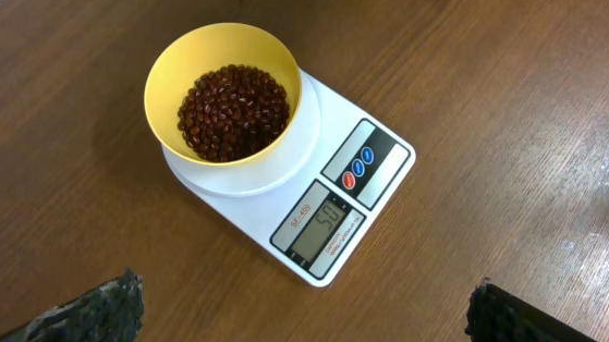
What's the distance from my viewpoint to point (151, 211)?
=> 33.1 cm.
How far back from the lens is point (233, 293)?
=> 30.6 cm.
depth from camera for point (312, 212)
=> 30.5 cm.
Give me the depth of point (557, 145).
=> 33.7 cm.
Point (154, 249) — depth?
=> 32.0 cm.
